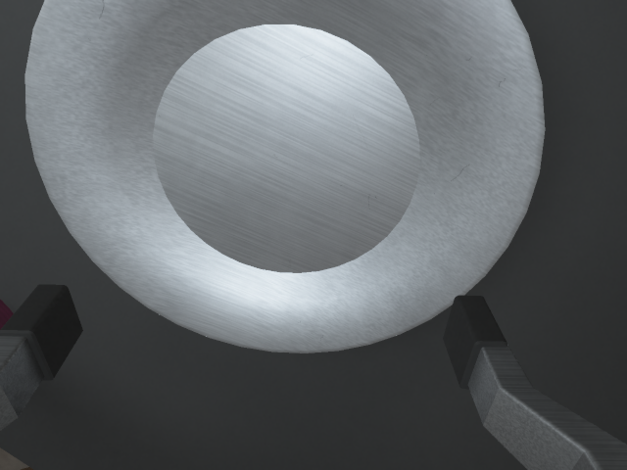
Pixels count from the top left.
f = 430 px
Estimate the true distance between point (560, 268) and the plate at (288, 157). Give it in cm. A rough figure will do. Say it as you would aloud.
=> Eighteen centimetres
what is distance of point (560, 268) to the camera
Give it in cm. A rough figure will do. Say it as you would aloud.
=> Twenty-six centimetres
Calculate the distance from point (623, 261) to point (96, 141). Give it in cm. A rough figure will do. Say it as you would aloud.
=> Thirty centimetres
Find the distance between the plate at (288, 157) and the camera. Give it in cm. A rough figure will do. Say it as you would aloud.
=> Twenty-two centimetres
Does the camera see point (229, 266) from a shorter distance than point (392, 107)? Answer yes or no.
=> No
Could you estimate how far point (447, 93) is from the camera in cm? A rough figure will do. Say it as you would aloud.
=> Nineteen centimetres
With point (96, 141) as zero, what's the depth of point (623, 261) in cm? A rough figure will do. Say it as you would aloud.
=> Four centimetres
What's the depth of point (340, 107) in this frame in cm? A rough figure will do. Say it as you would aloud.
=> Twenty-one centimetres
